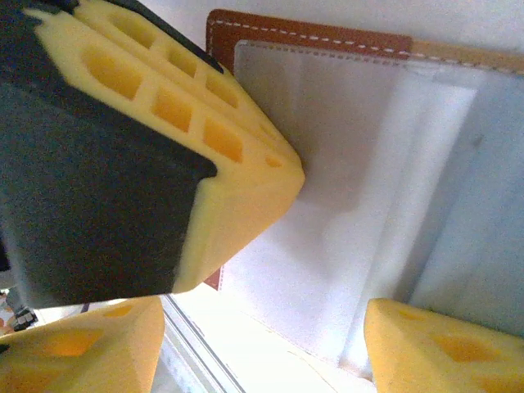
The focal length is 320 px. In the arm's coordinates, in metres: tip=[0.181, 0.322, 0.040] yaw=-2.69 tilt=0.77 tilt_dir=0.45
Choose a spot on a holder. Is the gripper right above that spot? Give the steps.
Holder: at (311, 33)
Spot straight below the gripper: (312, 274)
Offset right in the image: about -0.008 m
Offset up in the image: about 0.073 m
Image right, in the arm's axes = (cos(yaw), sin(yaw)) = (cos(-2.69), sin(-2.69)) = (-0.900, -0.436)
Image up, in the arm's axes = (-sin(yaw), cos(yaw)) = (0.436, -0.900)
Move = offset right * image right + offset up * image up = -0.008 * (-0.900, -0.436) + 0.073 * (0.436, -0.900) = (0.039, -0.062) m
Target = tip + move = (0.181, 0.322) + (0.039, -0.062) = (0.220, 0.260) m
Length of the move = sqrt(0.039^2 + (-0.062)^2) = 0.073 m
Lined up (within 0.02 m)? 0.073 >= 0.02, so no
